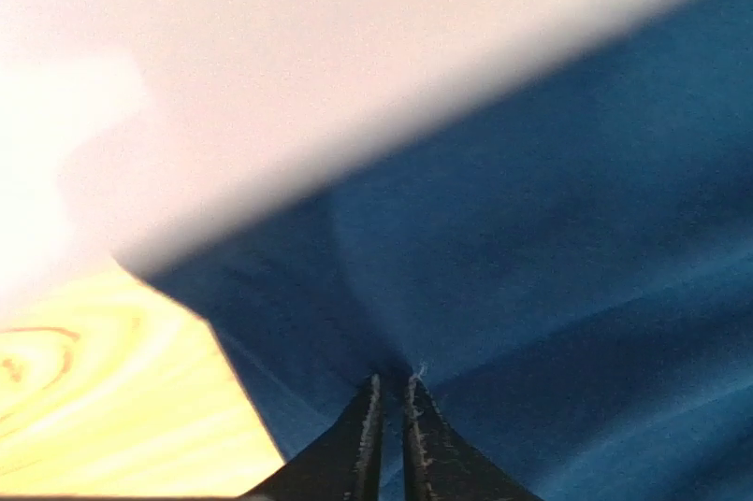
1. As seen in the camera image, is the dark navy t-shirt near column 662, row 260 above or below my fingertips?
Above
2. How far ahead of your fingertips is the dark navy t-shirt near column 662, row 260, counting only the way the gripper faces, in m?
0.014 metres
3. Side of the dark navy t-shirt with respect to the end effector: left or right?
Right
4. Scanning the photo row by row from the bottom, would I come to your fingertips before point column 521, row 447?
No
